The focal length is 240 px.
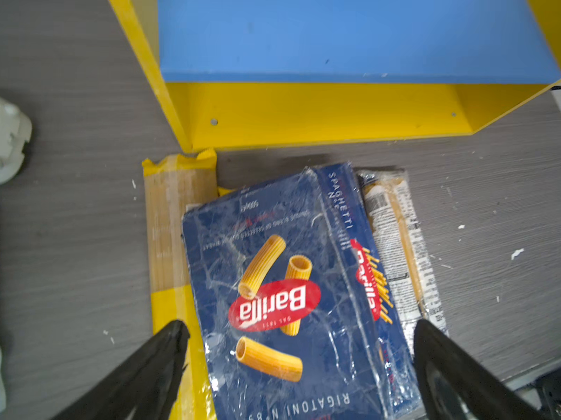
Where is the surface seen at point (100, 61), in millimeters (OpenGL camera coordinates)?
(-251, 195, -340)

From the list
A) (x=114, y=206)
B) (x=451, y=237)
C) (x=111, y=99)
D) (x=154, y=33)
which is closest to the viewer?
(x=154, y=33)

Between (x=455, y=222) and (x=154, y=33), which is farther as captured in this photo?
(x=455, y=222)

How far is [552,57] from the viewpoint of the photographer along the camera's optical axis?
0.949 ft

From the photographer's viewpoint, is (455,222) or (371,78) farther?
(455,222)

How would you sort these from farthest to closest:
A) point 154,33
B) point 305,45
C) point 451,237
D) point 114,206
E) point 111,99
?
1. point 451,237
2. point 111,99
3. point 114,206
4. point 305,45
5. point 154,33

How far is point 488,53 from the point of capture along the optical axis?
0.268 metres

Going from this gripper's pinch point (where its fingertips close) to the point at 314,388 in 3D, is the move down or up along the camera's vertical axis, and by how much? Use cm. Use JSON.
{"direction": "down", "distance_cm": 8.8}

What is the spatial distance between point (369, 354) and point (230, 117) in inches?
12.29

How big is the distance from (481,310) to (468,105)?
1.096 feet

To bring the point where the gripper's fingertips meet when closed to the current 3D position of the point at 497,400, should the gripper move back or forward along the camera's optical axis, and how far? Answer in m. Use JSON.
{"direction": "back", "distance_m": 0.039}

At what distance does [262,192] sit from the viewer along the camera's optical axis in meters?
0.226

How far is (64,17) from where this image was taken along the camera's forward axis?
346 mm

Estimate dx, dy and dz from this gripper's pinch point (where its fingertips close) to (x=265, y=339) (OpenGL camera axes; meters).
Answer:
(-0.018, -0.059, -0.116)

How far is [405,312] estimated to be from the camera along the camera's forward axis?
29.9 centimetres

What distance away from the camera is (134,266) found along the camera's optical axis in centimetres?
29.1

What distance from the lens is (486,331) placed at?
339mm

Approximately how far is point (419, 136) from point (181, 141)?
0.378 m

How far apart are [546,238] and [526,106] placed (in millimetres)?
273

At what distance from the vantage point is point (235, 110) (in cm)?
34.2

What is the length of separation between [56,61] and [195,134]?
0.671ft

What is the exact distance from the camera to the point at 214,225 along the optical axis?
0.767ft

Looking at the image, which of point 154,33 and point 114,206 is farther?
point 114,206

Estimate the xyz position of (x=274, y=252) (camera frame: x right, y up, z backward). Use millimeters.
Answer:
(-4, -36, -219)

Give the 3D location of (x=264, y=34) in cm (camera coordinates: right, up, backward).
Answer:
(-1.4, 15.6, -21.9)

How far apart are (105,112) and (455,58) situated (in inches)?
17.50

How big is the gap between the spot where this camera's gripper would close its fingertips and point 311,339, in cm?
11.9
